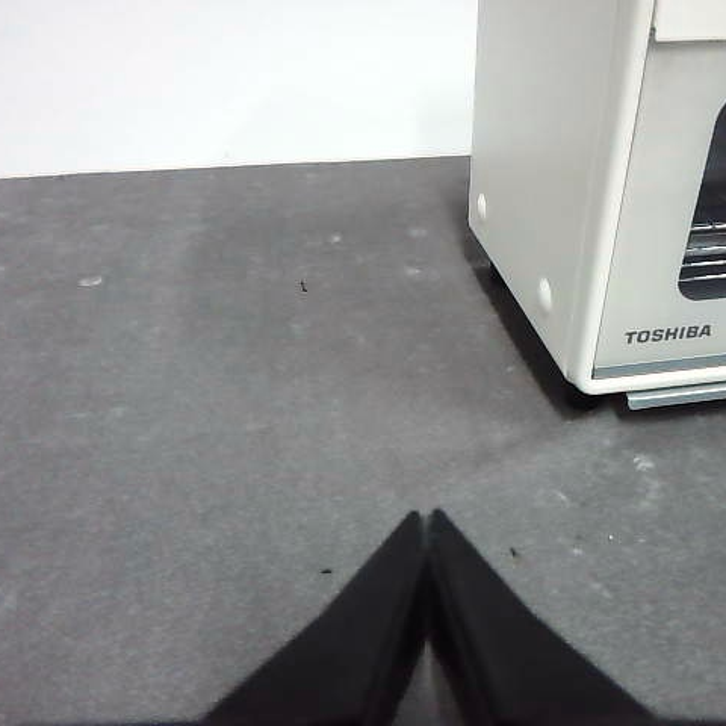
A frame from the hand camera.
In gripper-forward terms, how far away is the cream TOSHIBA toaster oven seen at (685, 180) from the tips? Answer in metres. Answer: 0.169
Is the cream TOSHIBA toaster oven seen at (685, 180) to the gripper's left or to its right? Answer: right
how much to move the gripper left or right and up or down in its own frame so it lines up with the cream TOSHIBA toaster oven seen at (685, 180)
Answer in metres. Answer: right: 0.099 and up: 0.044
